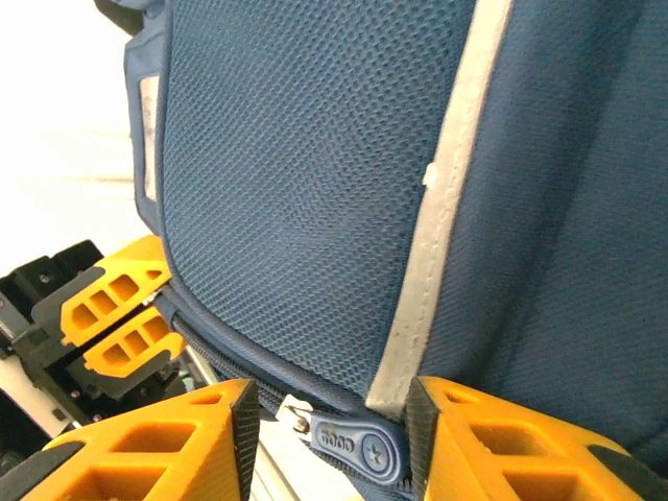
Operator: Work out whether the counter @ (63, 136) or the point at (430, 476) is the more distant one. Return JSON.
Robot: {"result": "counter @ (63, 136)"}
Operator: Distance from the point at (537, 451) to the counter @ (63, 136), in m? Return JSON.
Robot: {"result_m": 0.718}
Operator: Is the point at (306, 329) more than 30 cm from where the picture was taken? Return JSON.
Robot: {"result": false}
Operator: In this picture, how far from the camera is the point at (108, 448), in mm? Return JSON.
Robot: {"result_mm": 62}
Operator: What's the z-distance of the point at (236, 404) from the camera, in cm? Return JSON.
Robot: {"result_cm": 7.7}
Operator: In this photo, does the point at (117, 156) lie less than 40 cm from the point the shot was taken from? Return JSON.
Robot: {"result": false}
